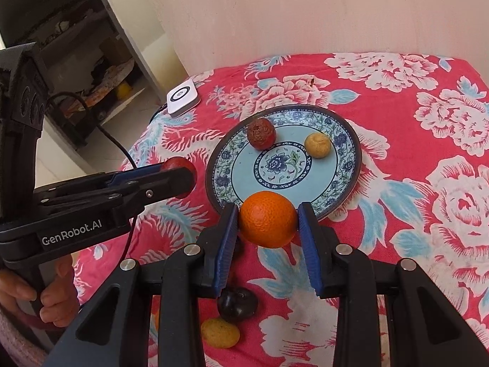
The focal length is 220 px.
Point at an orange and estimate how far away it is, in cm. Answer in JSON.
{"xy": [268, 215], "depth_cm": 10.9}
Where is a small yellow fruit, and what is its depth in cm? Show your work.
Position in the image: (317, 143)
Edge pixels: (308, 135), (327, 154)
Span in the image = √((327 − 308)² + (154 − 135)²) = 27 px
True span ≈ 2.4 cm
Distance from the camera = focal length × true span ÷ span in the image = 220 × 2.4 ÷ 27 = 19.6 cm
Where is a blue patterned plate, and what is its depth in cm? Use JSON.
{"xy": [240, 171], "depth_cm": 21.6}
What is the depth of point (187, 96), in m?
0.340
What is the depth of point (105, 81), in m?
2.200
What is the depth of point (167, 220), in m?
0.205
